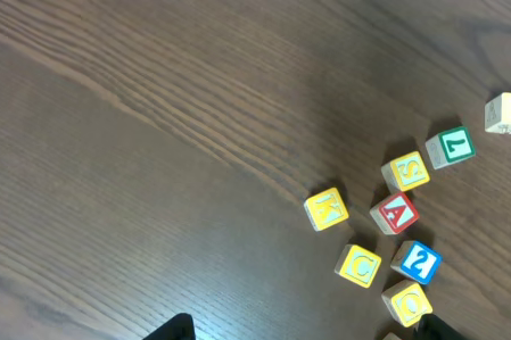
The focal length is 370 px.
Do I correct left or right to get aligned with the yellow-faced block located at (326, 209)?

Right.

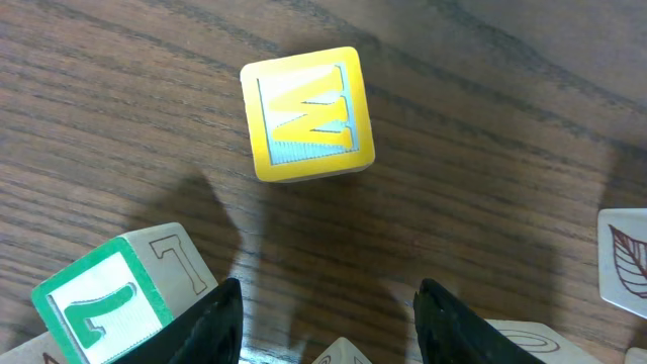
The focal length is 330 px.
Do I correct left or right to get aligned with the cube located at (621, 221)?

Right.

